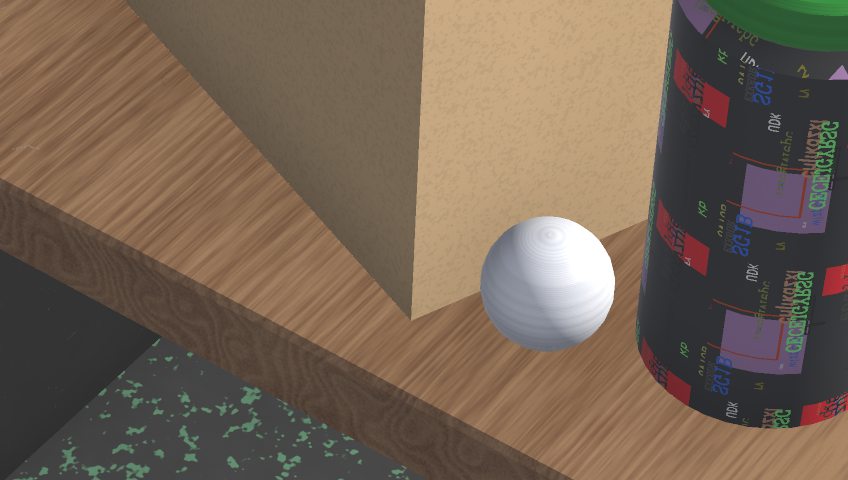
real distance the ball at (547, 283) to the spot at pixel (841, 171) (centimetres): 10.1
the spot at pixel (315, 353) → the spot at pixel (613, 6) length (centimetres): 12.9
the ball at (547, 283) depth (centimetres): 85.7
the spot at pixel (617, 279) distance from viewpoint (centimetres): 90.6
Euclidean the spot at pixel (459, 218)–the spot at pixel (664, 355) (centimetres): 6.9
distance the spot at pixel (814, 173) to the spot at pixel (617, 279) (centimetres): 12.5
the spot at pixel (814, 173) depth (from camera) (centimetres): 79.2
